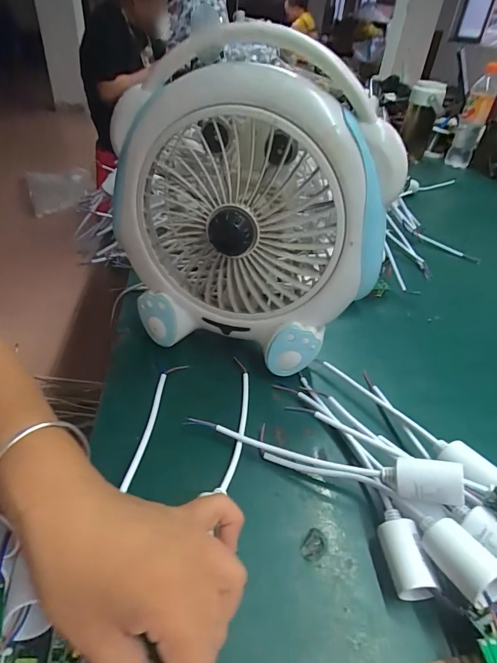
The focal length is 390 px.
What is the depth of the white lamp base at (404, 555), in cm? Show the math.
Opposite edges: (390, 509), (421, 600)
Physical size: about 6.6 cm
Size in pixels = sqrt((421 - 390)^2 + (600 - 509)^2) = 96 px
Depth = focal length * physical size / size in pixels = 390 * 6.6 / 96 = 26.8 cm
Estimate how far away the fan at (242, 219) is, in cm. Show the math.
Opposite edges: (271, 22), (271, 373)
Physical size: about 33.0 cm
Size in pixels = 373 - 22 = 351 px
Depth = focal length * physical size / size in pixels = 390 * 33.0 / 351 = 36.7 cm
